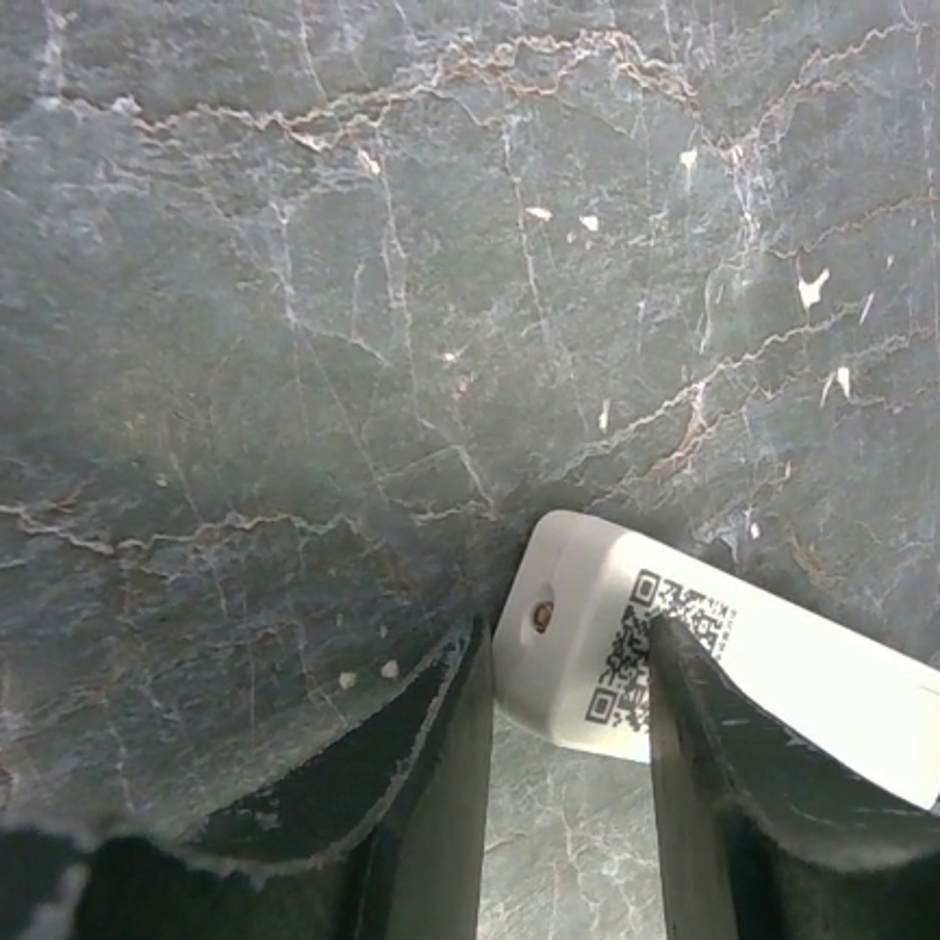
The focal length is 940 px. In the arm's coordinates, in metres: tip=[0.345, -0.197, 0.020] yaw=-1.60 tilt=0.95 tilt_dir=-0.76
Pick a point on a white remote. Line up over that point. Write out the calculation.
White remote: at (871, 704)
Going straight down, the gripper lands at: (571, 641)
Gap right in the image ≈ 0.082 m
Gap up in the image ≈ -0.035 m
Image right, in the arm's axes = (cos(yaw), sin(yaw)) = (cos(-1.60), sin(-1.60)) = (-0.029, -1.000)
Image up, in the arm's axes = (-sin(yaw), cos(yaw)) = (1.000, -0.029)
Move = gap right · image right + gap up · image up = 0.082 · (-0.029, -1.000) + (-0.035) · (1.000, -0.029) = (-0.037, -0.081) m
Target = tip + move = (0.345, -0.197) + (-0.037, -0.081) = (0.308, -0.278) m
Length of the move = √((-0.037)² + (-0.081)²) = 0.089 m
Lined up to begin with (within 0.02 m)? 0.089 ≥ 0.02, so no
